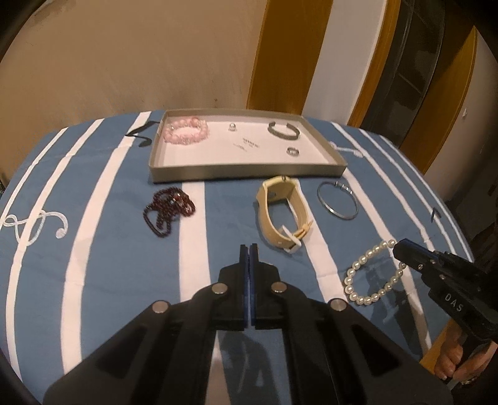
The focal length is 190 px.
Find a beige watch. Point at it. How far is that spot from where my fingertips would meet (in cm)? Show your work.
Where the fingertips would meet: pixel (247, 253), depth ≈ 13.1 cm
Beige watch: pixel (280, 187), depth ≈ 21.8 cm
Ahead = object depth − fingertip depth = 21.8 − 13.1 = 8.7 cm
Right of the fingertips ≈ 3.8 cm
Down from the fingertips ≈ -5.3 cm
Total distance = √(ahead² + right² + down²) = √(8.7² + 3.8² + (-5.3)²) = 10.9 cm
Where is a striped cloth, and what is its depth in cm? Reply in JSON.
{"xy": [85, 207], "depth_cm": 17.9}
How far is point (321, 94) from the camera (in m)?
0.472
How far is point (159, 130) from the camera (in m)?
0.269
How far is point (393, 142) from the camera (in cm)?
107.8
